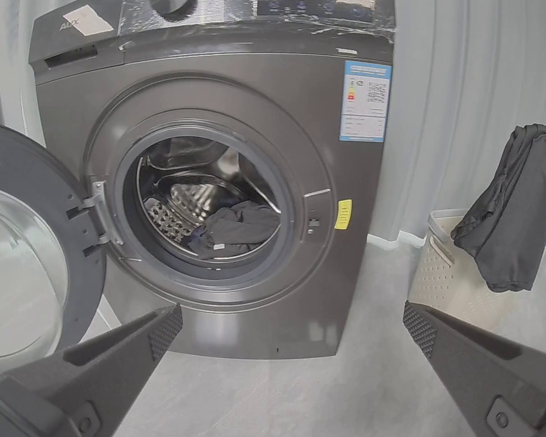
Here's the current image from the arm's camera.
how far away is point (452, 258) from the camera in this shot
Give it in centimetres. 51.1cm
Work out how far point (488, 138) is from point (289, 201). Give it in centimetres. 114.0cm
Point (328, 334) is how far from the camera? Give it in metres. 0.544m
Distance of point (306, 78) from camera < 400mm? yep
